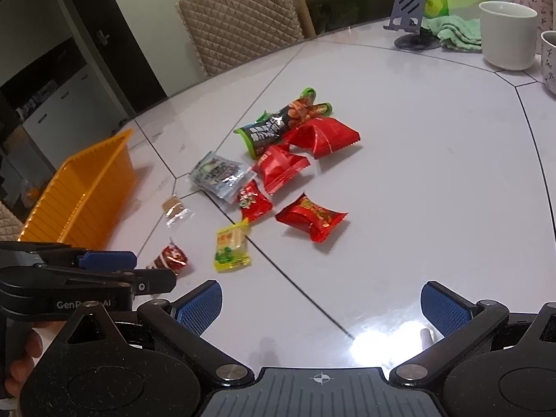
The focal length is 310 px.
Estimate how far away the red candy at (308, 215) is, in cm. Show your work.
Actual size ≈ 4.0 cm
Opposite edges: (290, 204), (332, 229)
Size in the image = √((332 − 290)² + (229 − 204)²) = 49 px
Distance = focal length × actual size ÷ size in the image = 310 × 4.0 ÷ 49 = 25.3 cm
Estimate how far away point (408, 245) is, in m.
0.217
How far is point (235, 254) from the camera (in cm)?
24.2
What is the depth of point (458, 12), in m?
0.437
